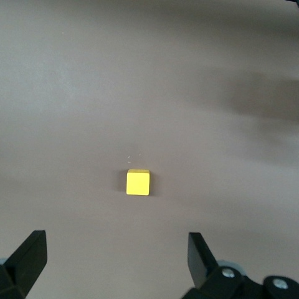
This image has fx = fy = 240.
- Estimate how far from the lens the block at x=137, y=182 is. Give it in centimeters.
= 53
- i need the depth for the point at x=12, y=49
Give it in centimeters.
= 55
- How much distance separates the camera from the point at x=146, y=194 in centimeters?
= 53
- Where along the depth axis is the point at x=61, y=93, counting from the camera in centimeters?
= 56
- What's the length of the vector from the point at x=295, y=165 to the block at x=137, y=182 in centimeters?
= 37
